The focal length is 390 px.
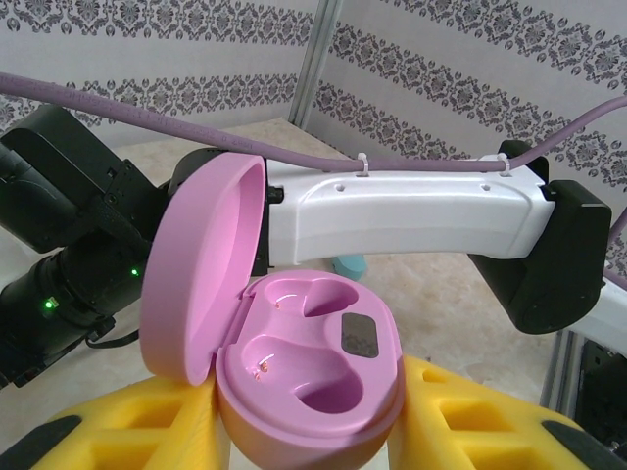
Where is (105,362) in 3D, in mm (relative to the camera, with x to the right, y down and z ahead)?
(-183, 113, 347)

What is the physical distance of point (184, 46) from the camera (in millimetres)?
651

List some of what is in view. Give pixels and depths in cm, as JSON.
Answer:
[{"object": "pink charging case", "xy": [310, 362], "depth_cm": 8.2}]

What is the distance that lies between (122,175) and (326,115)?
2.599ft

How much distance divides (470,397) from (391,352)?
19 millimetres

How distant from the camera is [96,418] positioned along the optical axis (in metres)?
0.063

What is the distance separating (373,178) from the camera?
0.237 m

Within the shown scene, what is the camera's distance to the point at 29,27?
18.56 inches

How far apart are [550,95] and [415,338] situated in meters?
0.515

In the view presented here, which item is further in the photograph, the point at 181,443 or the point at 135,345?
the point at 135,345

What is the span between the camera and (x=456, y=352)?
0.483m

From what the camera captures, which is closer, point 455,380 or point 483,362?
point 455,380

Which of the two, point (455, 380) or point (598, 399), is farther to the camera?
point (598, 399)

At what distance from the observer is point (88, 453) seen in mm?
56

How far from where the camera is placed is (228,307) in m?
0.095

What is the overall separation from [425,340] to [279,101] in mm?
674

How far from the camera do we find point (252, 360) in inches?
3.11

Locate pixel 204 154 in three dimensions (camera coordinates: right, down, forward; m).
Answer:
(-0.067, -0.055, 0.250)
